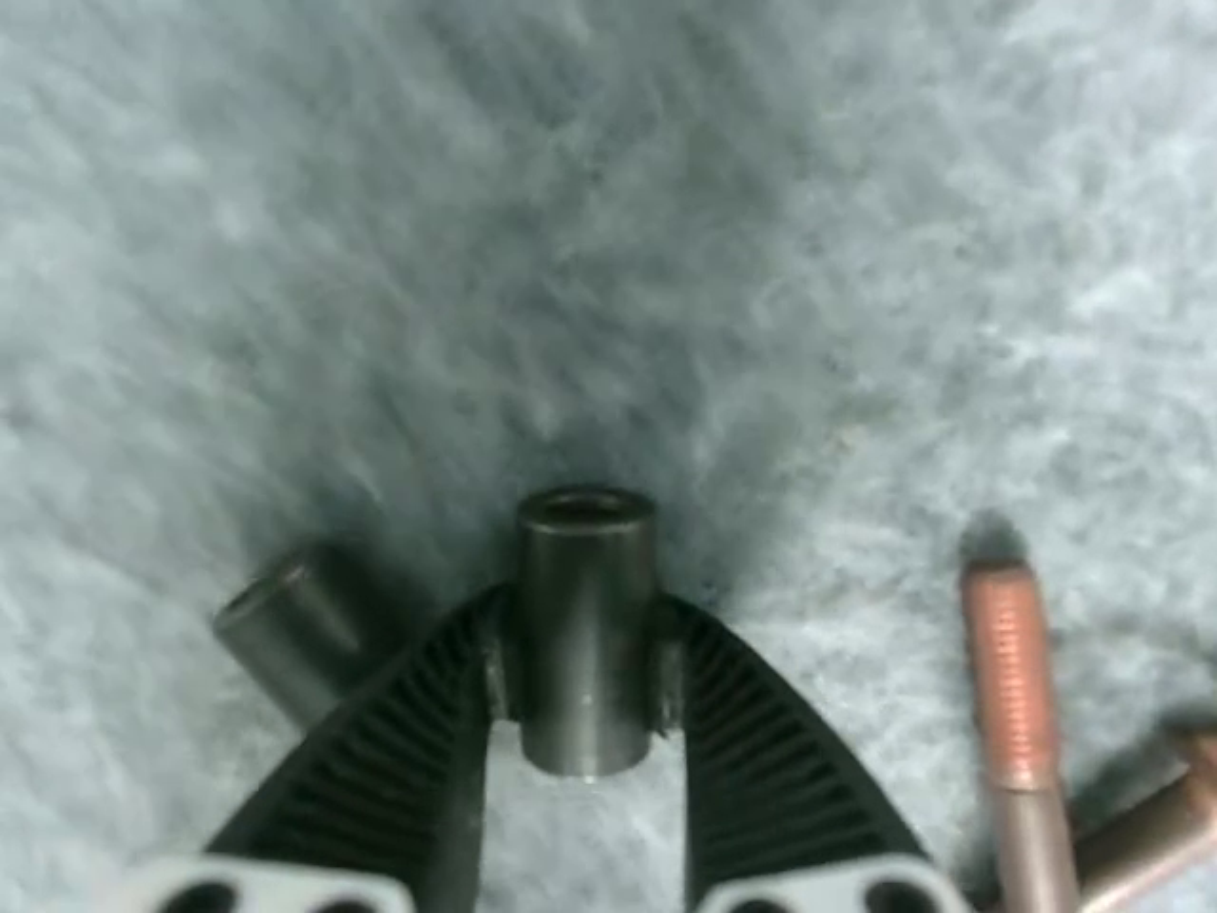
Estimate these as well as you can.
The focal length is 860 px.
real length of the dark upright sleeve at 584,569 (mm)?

approx. 36 millimetres

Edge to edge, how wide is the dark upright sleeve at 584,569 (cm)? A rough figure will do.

approx. 2 centimetres

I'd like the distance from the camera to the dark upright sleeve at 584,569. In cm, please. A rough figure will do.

approx. 10 centimetres

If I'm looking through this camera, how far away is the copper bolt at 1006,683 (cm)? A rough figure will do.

approx. 11 centimetres

